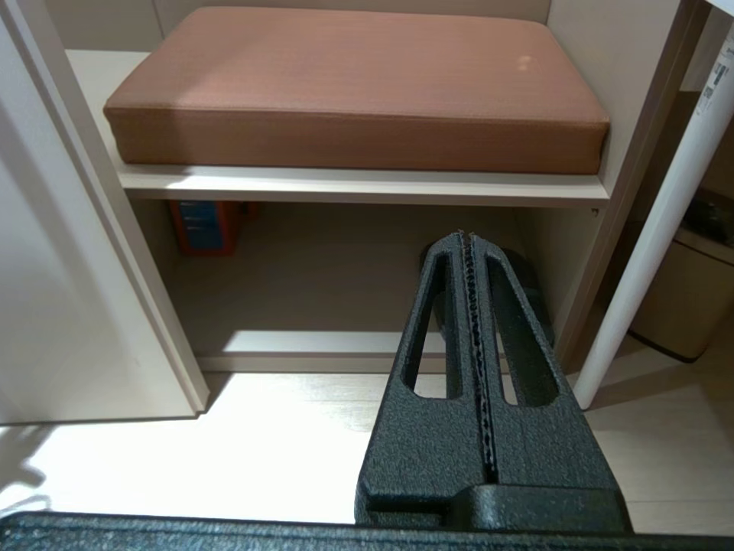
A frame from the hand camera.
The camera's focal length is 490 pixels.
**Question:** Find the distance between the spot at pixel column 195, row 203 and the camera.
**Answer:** 1024 millimeters

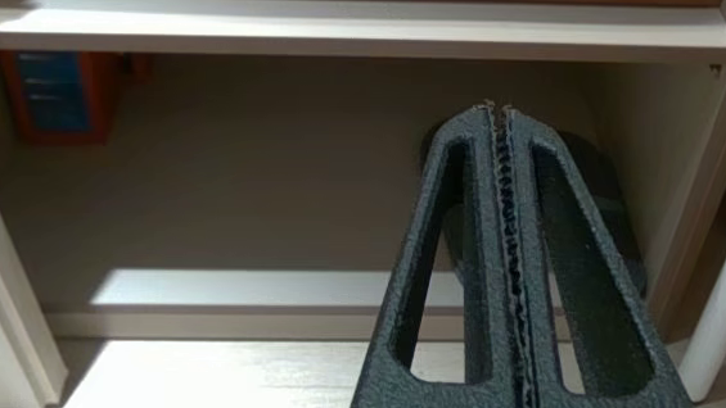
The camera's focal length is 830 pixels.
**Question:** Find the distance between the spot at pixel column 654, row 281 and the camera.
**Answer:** 882 millimeters

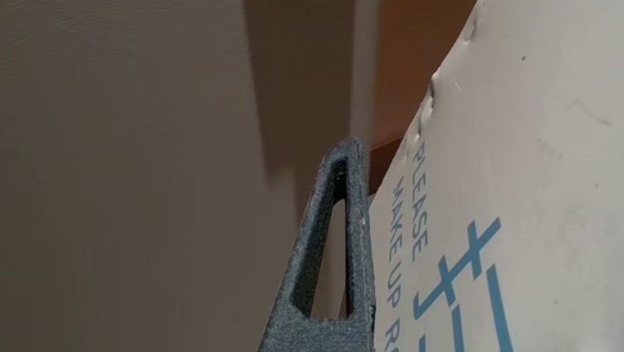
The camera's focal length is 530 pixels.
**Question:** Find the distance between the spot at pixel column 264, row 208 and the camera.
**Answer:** 414 millimeters

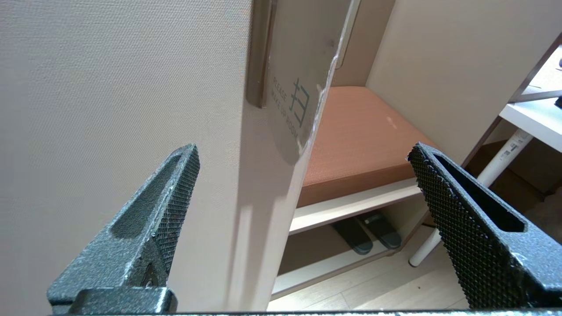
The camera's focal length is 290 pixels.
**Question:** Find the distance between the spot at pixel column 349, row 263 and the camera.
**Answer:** 1044 millimeters

